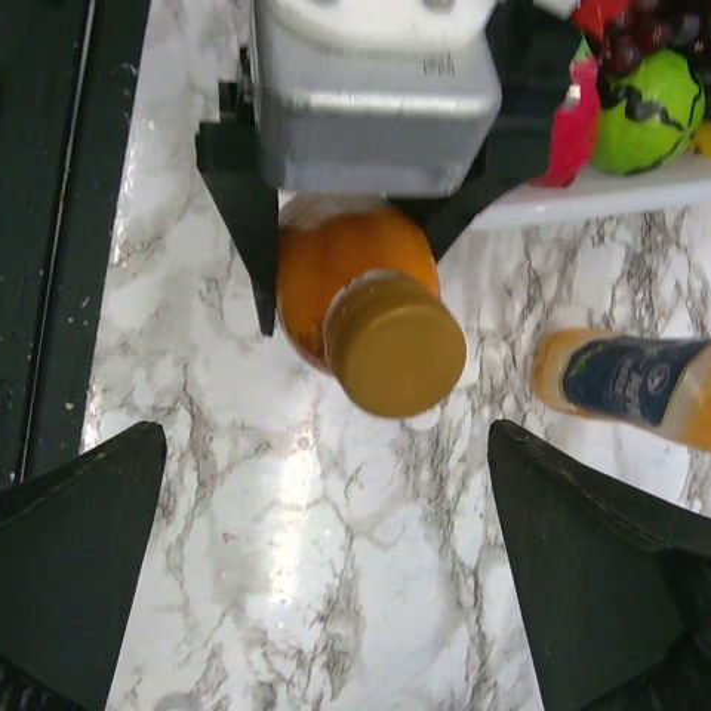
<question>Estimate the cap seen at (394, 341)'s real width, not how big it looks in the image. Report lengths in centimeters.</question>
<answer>Best guess: 3.7 centimeters.</answer>
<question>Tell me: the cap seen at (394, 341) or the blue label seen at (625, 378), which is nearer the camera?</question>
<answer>The cap is closest.</answer>
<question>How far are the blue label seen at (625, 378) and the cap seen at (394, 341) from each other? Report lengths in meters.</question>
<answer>Estimated: 0.233 meters.</answer>
